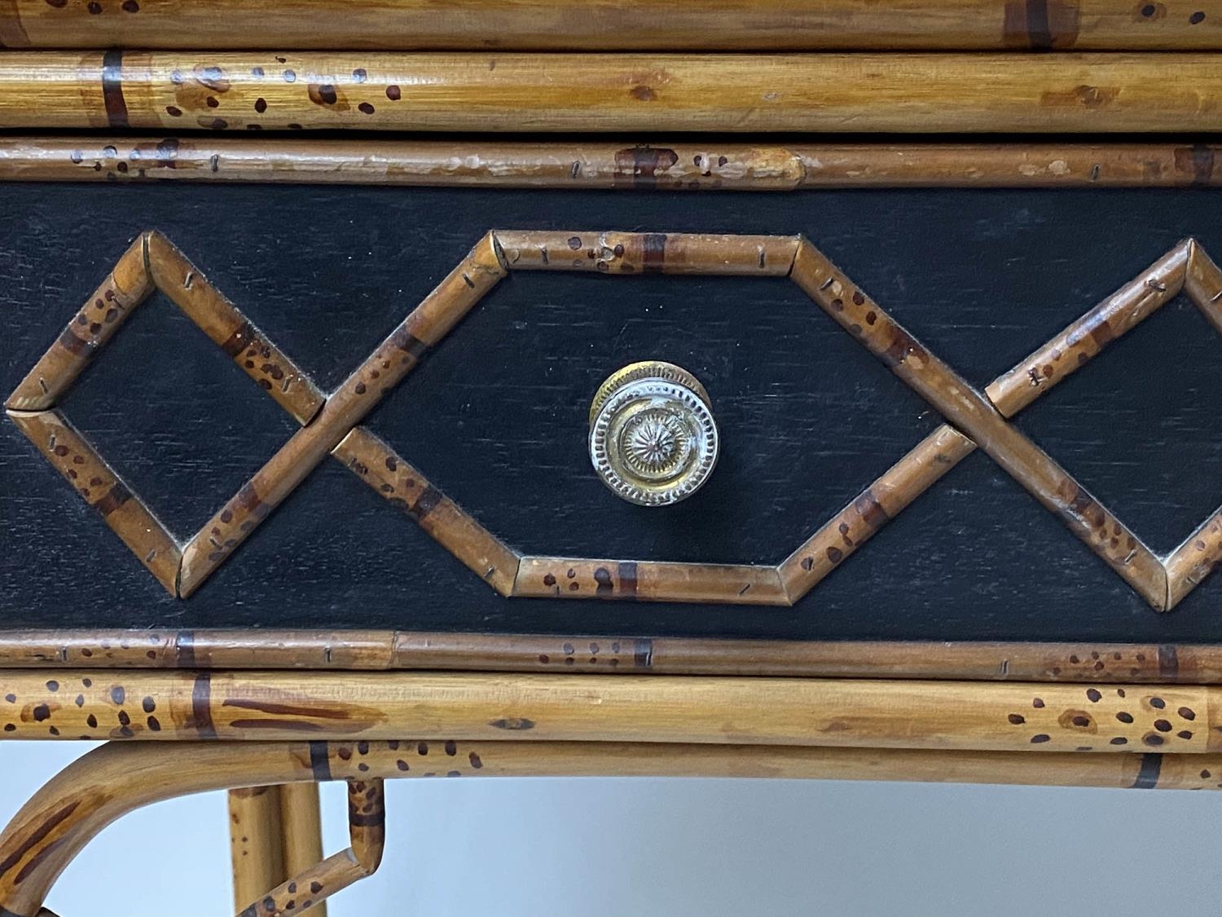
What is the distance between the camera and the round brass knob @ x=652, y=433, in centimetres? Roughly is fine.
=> Around 38 centimetres
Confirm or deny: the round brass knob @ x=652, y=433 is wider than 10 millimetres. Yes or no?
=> Yes
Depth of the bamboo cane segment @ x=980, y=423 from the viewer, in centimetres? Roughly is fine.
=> Around 40 centimetres
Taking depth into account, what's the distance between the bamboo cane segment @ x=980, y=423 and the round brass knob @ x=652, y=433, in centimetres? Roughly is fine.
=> Around 7 centimetres
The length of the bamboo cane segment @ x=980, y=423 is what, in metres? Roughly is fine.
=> Around 0.10 metres
